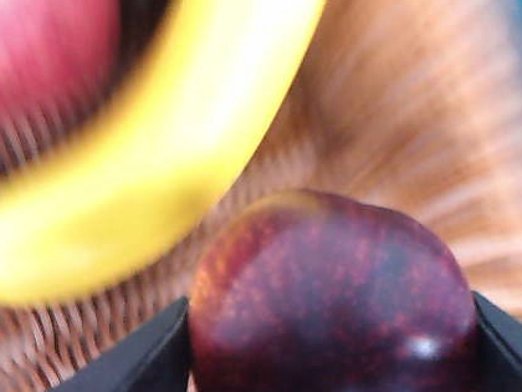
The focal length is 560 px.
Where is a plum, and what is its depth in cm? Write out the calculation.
Position in the image: (334, 316)
Edges: (190, 331), (475, 331)
Span in the image = 475 - 190 = 285 px
True span ≈ 5.4 cm
Depth = focal length * true span / span in the image = 560 * 5.4 / 285 = 10.6 cm
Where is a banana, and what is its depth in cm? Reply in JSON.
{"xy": [66, 227], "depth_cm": 17.6}
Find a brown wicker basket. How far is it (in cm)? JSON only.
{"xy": [414, 111], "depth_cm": 19.3}
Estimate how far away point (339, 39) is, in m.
0.218
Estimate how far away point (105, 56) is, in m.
0.196
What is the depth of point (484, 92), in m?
0.178
